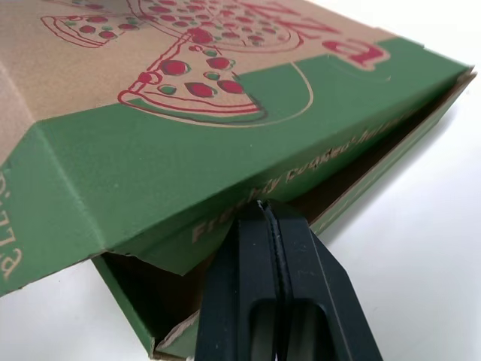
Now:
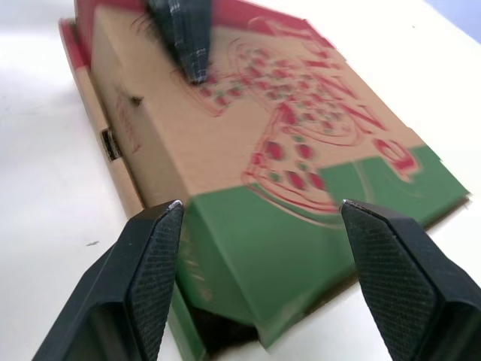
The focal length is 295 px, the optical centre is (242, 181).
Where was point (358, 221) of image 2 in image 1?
on the gripper
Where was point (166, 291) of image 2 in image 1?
on the gripper
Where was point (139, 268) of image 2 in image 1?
on the gripper
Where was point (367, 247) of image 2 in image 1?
on the gripper
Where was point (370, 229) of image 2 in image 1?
on the gripper
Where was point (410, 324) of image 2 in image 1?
on the gripper
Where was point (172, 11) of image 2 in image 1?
out of view
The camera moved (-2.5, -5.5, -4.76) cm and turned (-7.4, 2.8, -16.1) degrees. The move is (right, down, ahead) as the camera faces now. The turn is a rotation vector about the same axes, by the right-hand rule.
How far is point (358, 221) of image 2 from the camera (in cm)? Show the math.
Match in image 1: it moves with the camera, so can't triangulate
Estimated depth ≈ 9.3 cm
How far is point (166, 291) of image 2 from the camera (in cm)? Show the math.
Match in image 1: it moves with the camera, so can't triangulate
Estimated depth ≈ 8.6 cm
